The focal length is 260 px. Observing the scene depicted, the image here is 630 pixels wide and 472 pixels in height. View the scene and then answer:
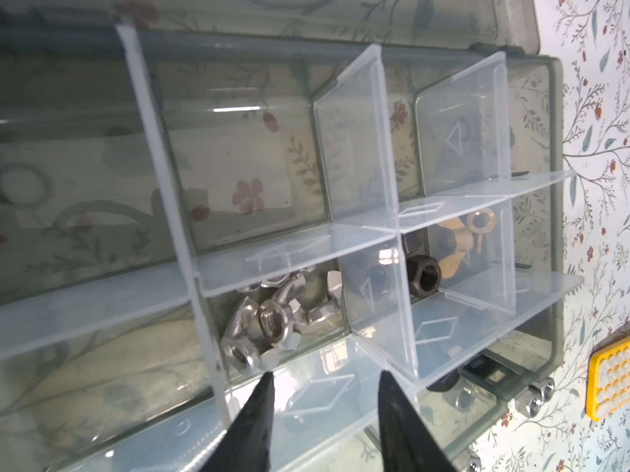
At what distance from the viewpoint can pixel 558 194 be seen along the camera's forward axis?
0.169 m

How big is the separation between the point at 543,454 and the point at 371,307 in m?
0.354

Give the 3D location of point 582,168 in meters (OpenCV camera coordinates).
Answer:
(0.292, -0.069, 0.277)

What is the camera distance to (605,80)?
11.07 inches

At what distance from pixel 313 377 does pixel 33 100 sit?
15.3 cm

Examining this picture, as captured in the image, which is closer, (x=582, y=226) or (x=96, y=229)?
(x=96, y=229)

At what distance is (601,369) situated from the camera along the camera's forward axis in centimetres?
32.3

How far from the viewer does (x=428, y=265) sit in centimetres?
17.3

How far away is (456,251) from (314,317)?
99mm

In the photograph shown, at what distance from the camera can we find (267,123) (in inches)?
5.27

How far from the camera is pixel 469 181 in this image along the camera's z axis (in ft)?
0.476

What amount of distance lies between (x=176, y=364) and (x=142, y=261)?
4.8 centimetres

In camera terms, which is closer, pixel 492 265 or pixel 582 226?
pixel 492 265

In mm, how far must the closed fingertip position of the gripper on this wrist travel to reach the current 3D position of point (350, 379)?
35

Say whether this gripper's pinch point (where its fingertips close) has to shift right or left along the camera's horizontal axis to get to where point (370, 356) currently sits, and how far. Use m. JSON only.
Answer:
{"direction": "right", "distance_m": 0.026}

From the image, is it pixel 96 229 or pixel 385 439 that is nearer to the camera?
pixel 385 439

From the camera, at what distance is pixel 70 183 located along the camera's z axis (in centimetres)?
10.5

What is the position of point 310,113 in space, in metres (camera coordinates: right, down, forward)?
(-0.002, -0.061, 0.141)

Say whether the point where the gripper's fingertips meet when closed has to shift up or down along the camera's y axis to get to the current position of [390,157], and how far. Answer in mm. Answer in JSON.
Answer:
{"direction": "up", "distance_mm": 78}

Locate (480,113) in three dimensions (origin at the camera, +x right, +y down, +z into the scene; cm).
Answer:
(8.4, -5.9, 13.1)

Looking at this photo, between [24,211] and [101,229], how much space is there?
0.023 meters

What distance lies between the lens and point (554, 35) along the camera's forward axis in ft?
0.768

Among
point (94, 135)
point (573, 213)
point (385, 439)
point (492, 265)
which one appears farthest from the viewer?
point (573, 213)

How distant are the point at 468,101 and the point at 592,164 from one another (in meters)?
0.276

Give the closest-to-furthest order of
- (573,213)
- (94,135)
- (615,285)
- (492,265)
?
(94,135) < (492,265) < (573,213) < (615,285)

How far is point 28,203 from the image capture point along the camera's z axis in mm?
101

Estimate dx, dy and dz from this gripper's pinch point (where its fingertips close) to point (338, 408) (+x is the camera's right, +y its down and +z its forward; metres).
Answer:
(0.007, 0.016, 0.015)
